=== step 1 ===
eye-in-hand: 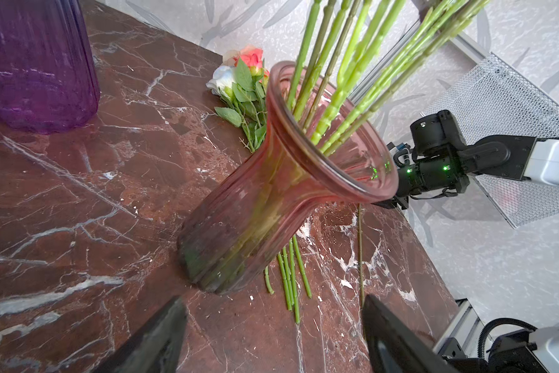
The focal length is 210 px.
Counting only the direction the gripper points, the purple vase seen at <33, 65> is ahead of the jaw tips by 15.1 centimetres.
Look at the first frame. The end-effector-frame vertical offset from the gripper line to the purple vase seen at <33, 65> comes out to 9.4 centimetres up.
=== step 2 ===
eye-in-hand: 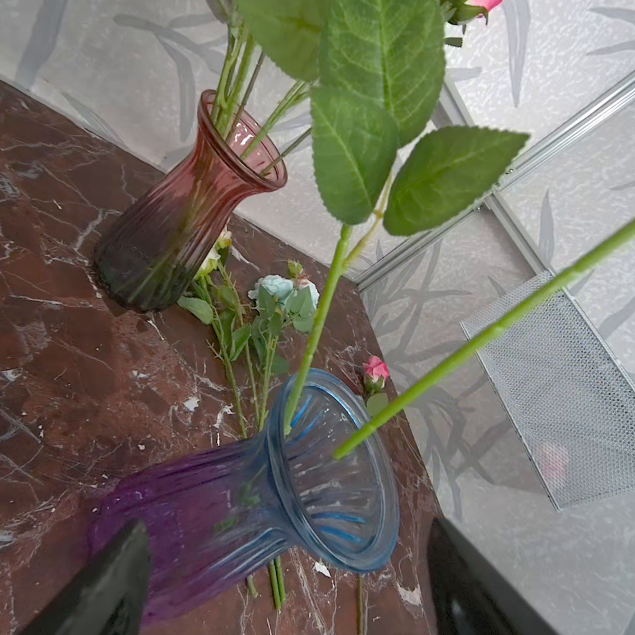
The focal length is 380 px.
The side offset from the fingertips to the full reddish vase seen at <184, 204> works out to 9.3 centimetres left.
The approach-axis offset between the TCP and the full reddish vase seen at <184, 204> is 30.8 centimetres.
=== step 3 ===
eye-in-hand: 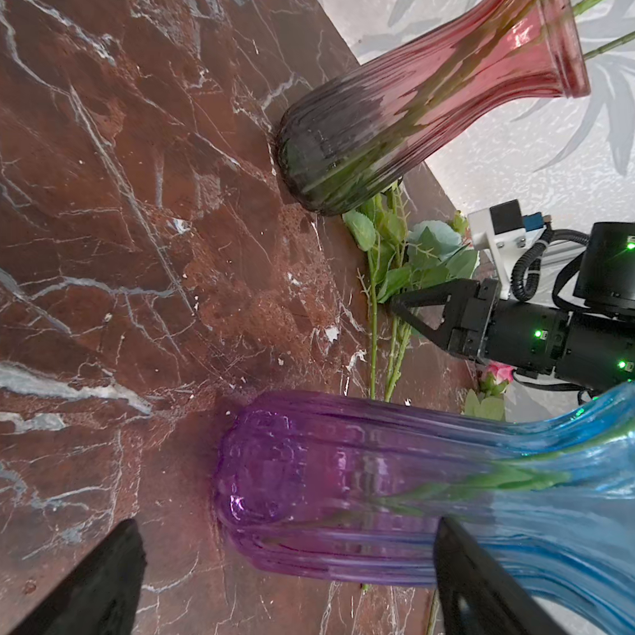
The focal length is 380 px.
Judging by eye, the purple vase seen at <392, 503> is 17.3 centimetres from the camera.
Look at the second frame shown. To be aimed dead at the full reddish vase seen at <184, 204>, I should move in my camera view up.
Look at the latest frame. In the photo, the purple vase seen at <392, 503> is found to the right of the gripper.
